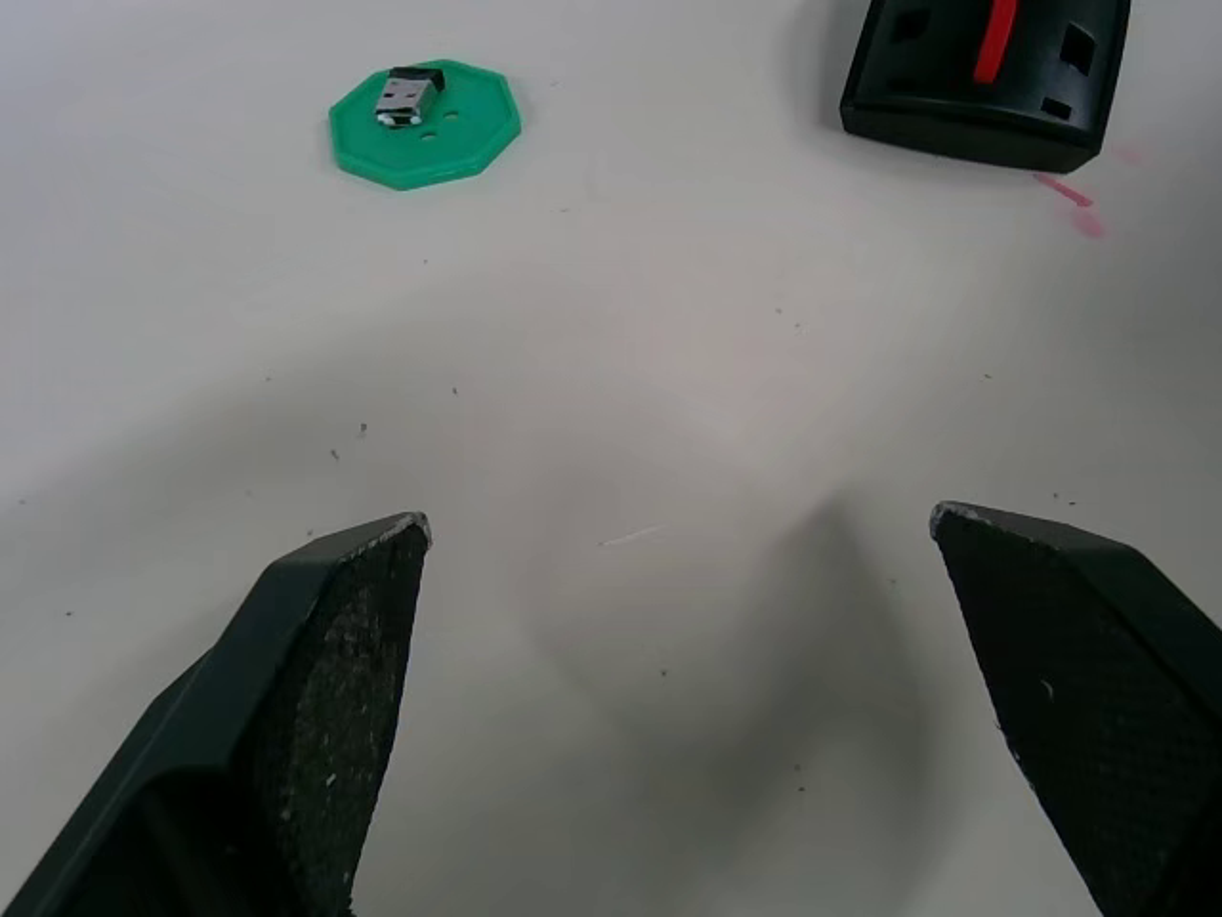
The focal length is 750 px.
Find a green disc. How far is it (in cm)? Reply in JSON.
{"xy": [472, 123], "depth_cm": 18.5}
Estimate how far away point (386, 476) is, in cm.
13.6
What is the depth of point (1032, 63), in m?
0.162
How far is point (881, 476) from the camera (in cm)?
13.2
